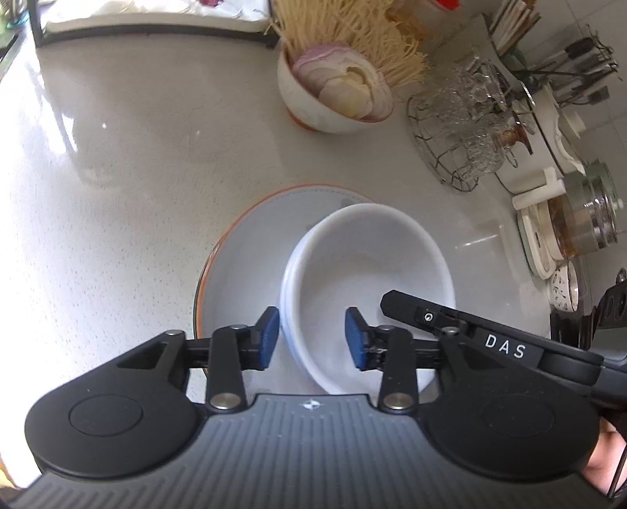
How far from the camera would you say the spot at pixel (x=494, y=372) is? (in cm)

Roughly 6.3 cm from the viewpoint.

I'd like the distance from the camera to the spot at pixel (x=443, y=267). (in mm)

176 mm from the camera.

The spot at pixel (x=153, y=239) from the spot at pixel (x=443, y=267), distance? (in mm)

Just about 197 mm.

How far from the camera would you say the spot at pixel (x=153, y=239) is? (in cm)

Its depth is about 18.6 cm.

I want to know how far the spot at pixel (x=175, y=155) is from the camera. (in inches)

The camera is 8.2 in from the spot at pixel (x=175, y=155).

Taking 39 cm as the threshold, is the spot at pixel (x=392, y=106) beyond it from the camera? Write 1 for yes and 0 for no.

0

